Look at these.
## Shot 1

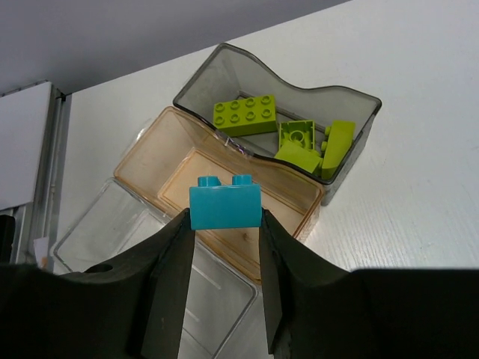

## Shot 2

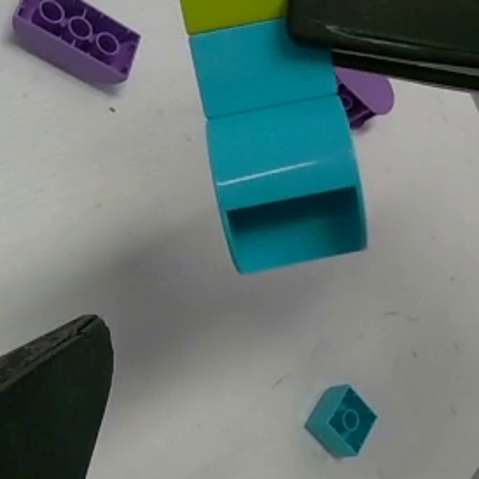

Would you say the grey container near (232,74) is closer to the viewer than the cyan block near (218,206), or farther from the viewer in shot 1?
Farther
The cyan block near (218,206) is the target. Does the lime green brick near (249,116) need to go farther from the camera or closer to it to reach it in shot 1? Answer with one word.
Closer
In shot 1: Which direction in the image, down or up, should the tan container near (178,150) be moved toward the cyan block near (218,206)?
Down
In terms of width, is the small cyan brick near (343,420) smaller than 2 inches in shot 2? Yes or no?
Yes
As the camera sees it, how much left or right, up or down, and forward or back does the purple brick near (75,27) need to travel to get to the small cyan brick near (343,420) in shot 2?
Right by 5.8 inches, then down by 8.9 inches, then forward by 2.2 inches
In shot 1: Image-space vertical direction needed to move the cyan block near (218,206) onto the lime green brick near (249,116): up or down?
Up
